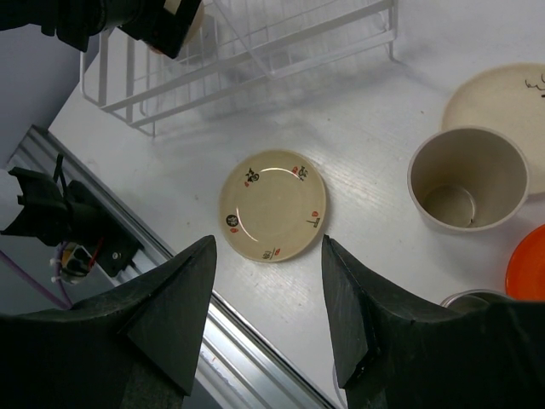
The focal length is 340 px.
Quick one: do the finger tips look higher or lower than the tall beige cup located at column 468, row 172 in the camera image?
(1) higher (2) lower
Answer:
2
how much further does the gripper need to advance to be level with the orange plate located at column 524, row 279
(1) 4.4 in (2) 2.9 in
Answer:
2
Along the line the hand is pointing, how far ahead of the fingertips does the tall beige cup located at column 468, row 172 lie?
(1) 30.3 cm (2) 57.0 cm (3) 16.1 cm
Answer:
3
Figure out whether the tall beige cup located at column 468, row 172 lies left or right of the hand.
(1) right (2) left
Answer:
1
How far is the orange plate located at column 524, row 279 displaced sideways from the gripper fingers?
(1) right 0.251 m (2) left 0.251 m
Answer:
1
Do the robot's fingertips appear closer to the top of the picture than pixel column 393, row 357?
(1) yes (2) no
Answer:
1
